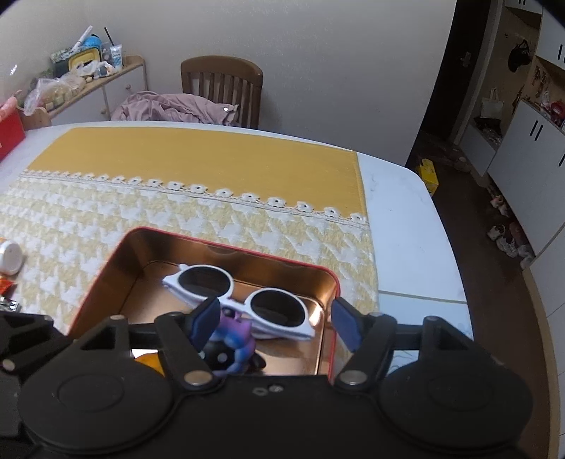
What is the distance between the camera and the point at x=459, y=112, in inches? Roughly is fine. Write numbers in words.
eighty-one inches

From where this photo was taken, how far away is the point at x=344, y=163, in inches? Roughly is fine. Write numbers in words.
sixteen inches

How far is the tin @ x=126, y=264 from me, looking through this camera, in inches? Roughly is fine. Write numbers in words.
eight inches

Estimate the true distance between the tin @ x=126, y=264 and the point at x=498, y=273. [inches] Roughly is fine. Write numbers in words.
seventy-three inches

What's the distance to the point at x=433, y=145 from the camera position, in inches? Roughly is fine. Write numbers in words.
eighty-four inches

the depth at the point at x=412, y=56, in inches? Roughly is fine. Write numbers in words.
thirty inches

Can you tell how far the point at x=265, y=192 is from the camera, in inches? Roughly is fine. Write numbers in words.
thirteen inches

